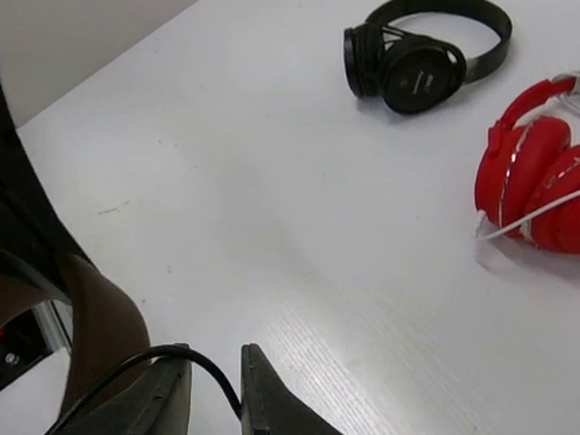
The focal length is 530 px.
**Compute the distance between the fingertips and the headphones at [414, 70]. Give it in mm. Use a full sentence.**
The separation between the fingertips and the headphones at [414, 70] measures 433 millimetres.

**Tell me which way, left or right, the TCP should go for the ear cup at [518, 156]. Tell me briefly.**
The ear cup at [518, 156] lies to the gripper's right.

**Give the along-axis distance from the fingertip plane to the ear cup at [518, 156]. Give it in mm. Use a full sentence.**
Ignoring sideways offset, the ear cup at [518, 156] is ahead of the fingertips along the tool axis by 232 millimetres.

